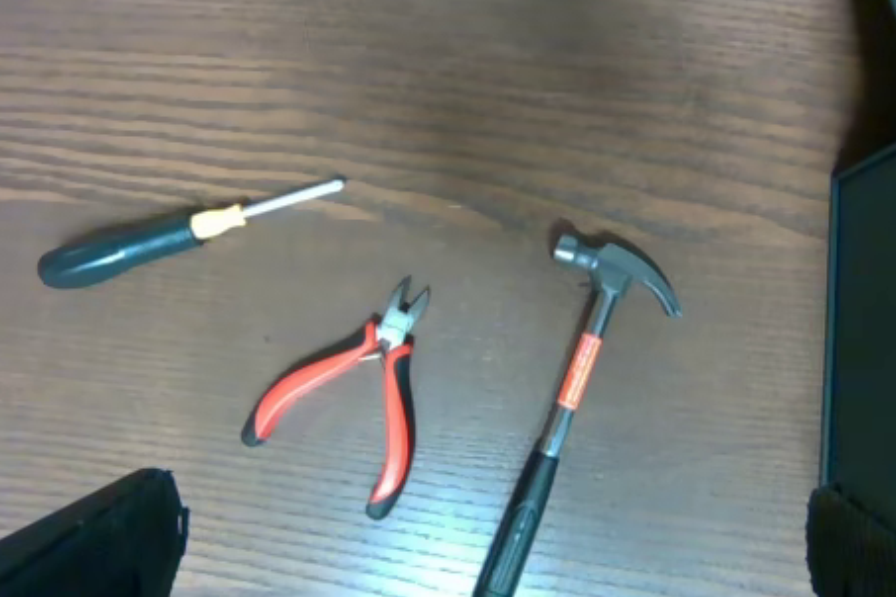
Q: Which has fewer pixel columns between it and the image's left edge: the hammer near (570, 402) or the dark-handled screwdriver near (157, 240)?
A: The dark-handled screwdriver
Q: Which way would a fan aimed from the dark-handled screwdriver near (157, 240) at the hammer near (570, 402) push the air, left or right as seen by the camera?
A: Right
Q: Right or left: which direction should I push the container near (879, 323) to close its gap with the photo's centre line?
A: Left
